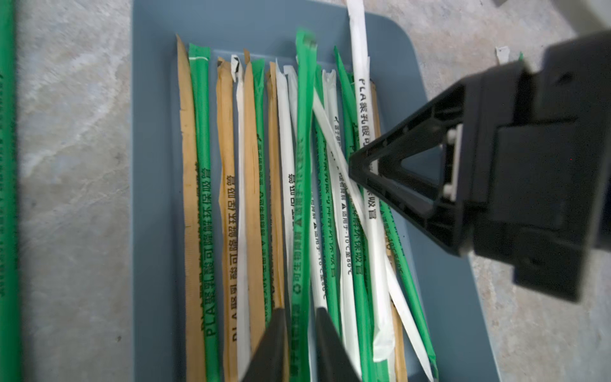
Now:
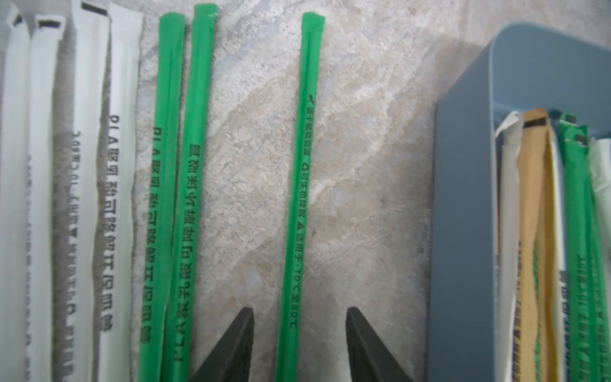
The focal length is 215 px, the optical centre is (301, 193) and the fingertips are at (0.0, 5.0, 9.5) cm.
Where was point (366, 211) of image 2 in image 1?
[99, 171]
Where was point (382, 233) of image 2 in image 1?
[120, 186]
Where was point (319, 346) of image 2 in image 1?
[53, 305]
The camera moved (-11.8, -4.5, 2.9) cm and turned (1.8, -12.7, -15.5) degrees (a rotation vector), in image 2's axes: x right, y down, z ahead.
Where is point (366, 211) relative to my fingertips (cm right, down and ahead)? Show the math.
In image 1: (99, 171)
Lens distortion: small
Corrected for the turn = (99, 171) rotated by (-1.8, 12.7, 15.5) degrees = (184, 141)
Disparity in x = 184 − 366 = -182 px
Pixels from centre = 184 − 301 = -117 px
Depth = (focal length × move right − pixels from centre × move ahead) ÷ disparity = (215 × (-11.8) − (-117) × 2.9) ÷ (-182) = (-2537 − (-339.3)) ÷ (-182) = -2197.7 ÷ (-182) = 12.1 cm
Right of the camera = (x − centre x) × depth ÷ focal length = (366 − 301) × 12.1 ÷ 215 = 3.7 cm
Down from the camera = (y − centre y) × depth ÷ focal length = (211 − 193) × 12.1 ÷ 215 = 1.0 cm
Offset = (right, down, depth) − fingertips = (3.7, 1.0, 12.1) − (0.0, 5.0, 9.5) = (3.7, -4.0, 2.6) cm
Is that point where the fingertips would close? no
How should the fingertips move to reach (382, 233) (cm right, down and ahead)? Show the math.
In image 1: (120, 186)
Lens distortion: small
Corrected for the turn = (120, 186) rotated by (-1.8, 12.7, 15.5) degrees = (196, 158)
Disparity in x = 196 − 382 = -186 px
Pixels from centre = 196 − 301 = -105 px
Depth = (focal length × move right − pixels from centre × move ahead) ÷ disparity = (215 × (-11.8) − (-105) × 2.9) ÷ (-186) = (-2537 − (-304.5)) ÷ (-186) = -2232.5 ÷ (-186) = 12.0 cm
Right of the camera = (x − centre x) × depth ÷ focal length = (382 − 301) × 12.0 ÷ 215 = 4.5 cm
Down from the camera = (y − centre y) × depth ÷ focal length = (233 − 193) × 12.0 ÷ 215 = 2.2 cm
Offset = (right, down, depth) − fingertips = (4.5, 2.2, 12.0) − (0.0, 5.0, 9.5) = (4.5, -2.8, 2.5) cm
Is that point where the fingertips would close? no
